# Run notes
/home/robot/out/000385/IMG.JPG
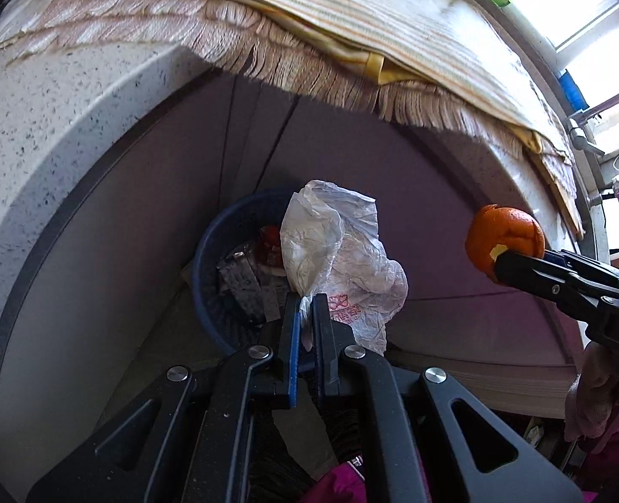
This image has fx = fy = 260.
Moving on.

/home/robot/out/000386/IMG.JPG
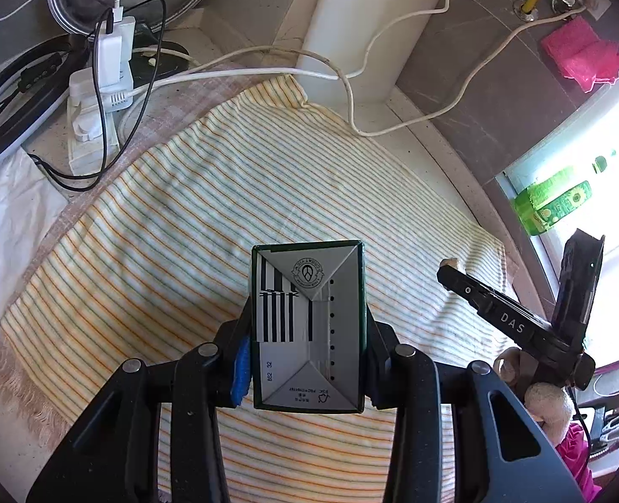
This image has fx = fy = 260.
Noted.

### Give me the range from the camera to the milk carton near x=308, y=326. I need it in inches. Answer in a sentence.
In this image, the depth of the milk carton near x=308, y=326 is roughly 3.5 inches.

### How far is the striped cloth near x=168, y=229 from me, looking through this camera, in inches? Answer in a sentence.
In camera coordinates, the striped cloth near x=168, y=229 has a depth of 7.5 inches.

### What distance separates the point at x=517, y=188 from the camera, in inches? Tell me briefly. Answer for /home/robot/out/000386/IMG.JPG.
The camera depth at the point at x=517, y=188 is 17.9 inches.

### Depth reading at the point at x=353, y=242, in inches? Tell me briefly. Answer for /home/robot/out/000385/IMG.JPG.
The point at x=353, y=242 is at a depth of 5.3 inches.

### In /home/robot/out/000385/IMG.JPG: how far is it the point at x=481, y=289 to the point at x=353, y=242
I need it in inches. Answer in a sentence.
The point at x=481, y=289 and the point at x=353, y=242 are 11.7 inches apart.

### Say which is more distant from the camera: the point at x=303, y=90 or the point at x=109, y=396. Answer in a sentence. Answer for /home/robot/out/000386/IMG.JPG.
Comparing the point at x=109, y=396 and the point at x=303, y=90, the more distant object is the point at x=303, y=90.

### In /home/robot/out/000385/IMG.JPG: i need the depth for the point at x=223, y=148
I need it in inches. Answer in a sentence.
Relative to the camera, the point at x=223, y=148 sits at a depth of 11.2 inches.

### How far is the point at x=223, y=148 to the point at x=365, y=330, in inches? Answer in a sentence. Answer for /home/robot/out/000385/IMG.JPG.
In the real scene, the point at x=223, y=148 and the point at x=365, y=330 are separated by 10.1 inches, point to point.

